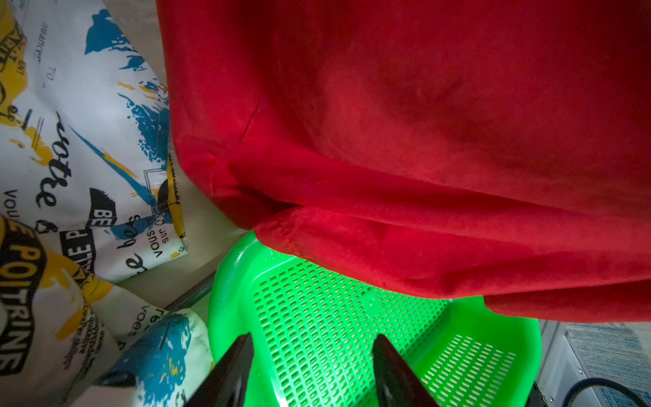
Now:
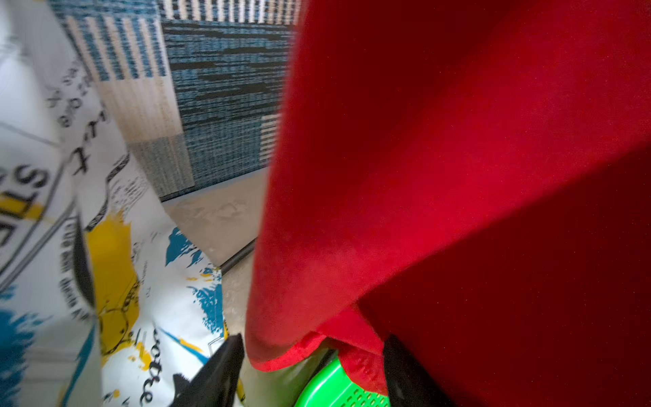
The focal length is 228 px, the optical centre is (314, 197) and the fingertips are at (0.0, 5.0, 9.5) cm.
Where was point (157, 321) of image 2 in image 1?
[65, 115]
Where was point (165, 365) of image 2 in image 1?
[78, 173]
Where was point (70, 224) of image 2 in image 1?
out of view
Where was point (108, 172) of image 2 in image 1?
out of view
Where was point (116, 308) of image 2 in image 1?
out of view
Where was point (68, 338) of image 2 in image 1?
out of view
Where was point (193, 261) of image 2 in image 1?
[130, 66]
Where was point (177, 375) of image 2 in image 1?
[97, 191]
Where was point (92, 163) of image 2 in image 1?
out of view
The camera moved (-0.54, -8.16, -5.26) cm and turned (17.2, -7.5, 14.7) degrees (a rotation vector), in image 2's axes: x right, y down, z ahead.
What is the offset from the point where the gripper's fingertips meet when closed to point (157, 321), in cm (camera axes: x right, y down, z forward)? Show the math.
Match in image 1: (65, 115)
Lens distortion: small, but non-square pixels can throw off triangulation
Depth ≈ 23.9 cm
Right of the camera ≈ -16.5 cm
Down from the camera ≈ 12.1 cm
From the fingertips = (right, down, depth) - fingertips = (-16.5, 12.1, 23.9) - (0.0, 5.0, 9.5) = (-16.5, 7.1, 14.4) cm
Is that point where the fingertips would close? no
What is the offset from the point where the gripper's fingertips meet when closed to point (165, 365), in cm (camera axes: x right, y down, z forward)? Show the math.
Match in image 1: (78, 173)
Lens distortion: small, but non-square pixels can throw off triangulation
Depth ≈ 23.2 cm
Right of the camera ≈ -15.1 cm
Down from the camera ≈ 16.1 cm
From the fingertips = (right, down, depth) - fingertips = (-15.1, 16.1, 23.2) - (0.0, 5.0, 9.5) = (-15.1, 11.1, 13.7) cm
Is that point where the fingertips would close? no
